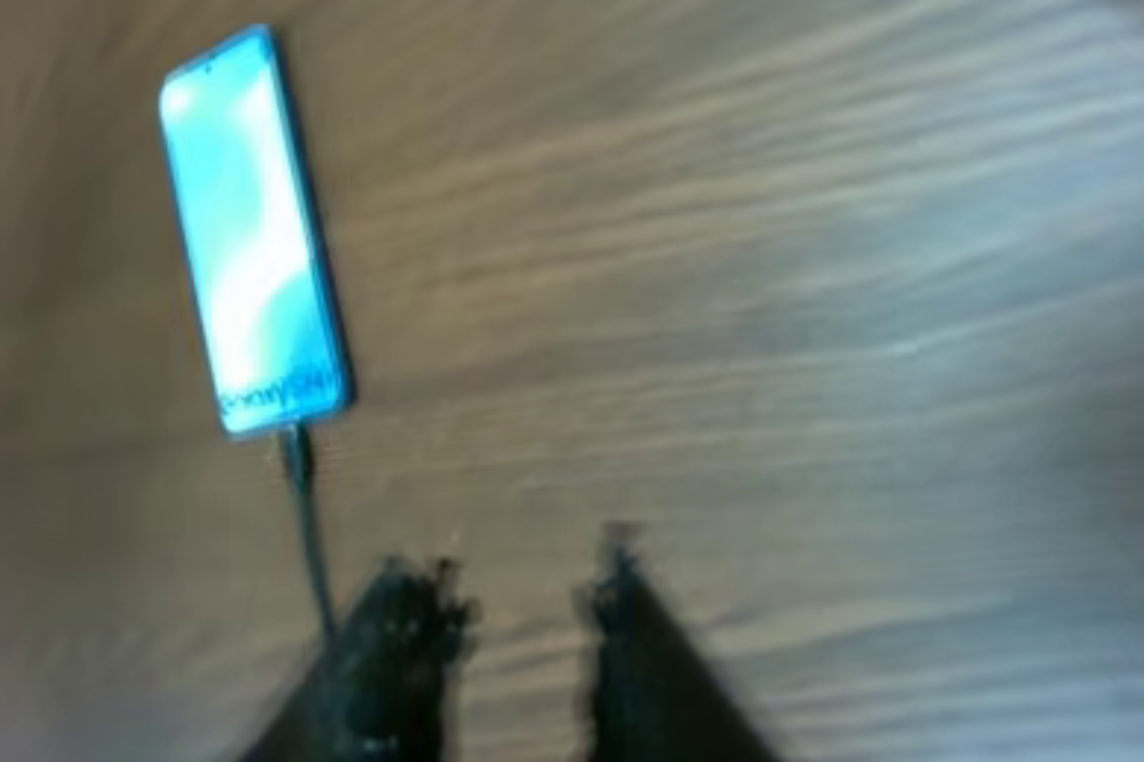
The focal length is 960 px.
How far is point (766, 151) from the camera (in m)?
0.292
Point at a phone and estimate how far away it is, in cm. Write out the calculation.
Position in the image: (236, 163)
Opposite edges: (215, 50), (290, 422)
Apparent span = √((290 - 215)² + (422 - 50)²) = 379 px
Physical span ≈ 16.1 cm
Distance from the camera = focal length · physical span / apparent span = 960 · 16.1 / 379 = 40.8 cm
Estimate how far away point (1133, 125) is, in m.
0.242
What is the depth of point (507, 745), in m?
0.350
